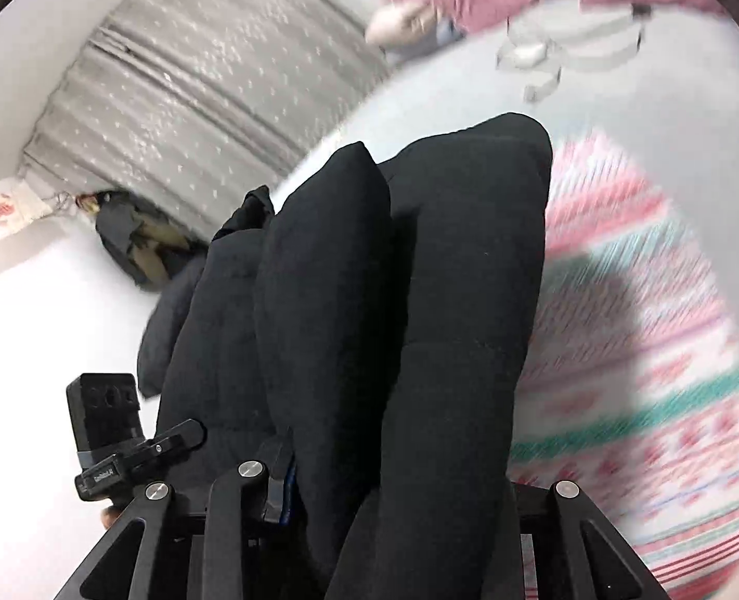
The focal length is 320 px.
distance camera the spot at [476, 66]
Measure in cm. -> 63 cm
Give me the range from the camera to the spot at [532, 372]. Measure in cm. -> 21 cm
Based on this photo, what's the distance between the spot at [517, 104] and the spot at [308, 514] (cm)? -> 57 cm
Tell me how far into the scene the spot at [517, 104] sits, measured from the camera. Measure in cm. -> 41 cm
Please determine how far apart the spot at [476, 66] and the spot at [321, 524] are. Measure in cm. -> 92 cm
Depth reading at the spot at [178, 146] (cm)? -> 174 cm
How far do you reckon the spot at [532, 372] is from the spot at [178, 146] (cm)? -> 237 cm
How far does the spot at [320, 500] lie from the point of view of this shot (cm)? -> 8 cm
